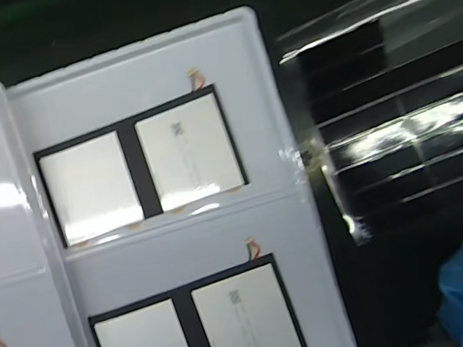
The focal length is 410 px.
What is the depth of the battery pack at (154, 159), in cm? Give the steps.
Opposite edges: (45, 190), (228, 125)
Physical span ≈ 17.2 cm
Span in pixels = sqrt((228 - 45)^2 + (190 - 125)^2) = 194 px
Depth = focal length * physical span / span in pixels = 410 * 17.2 / 194 = 36.4 cm
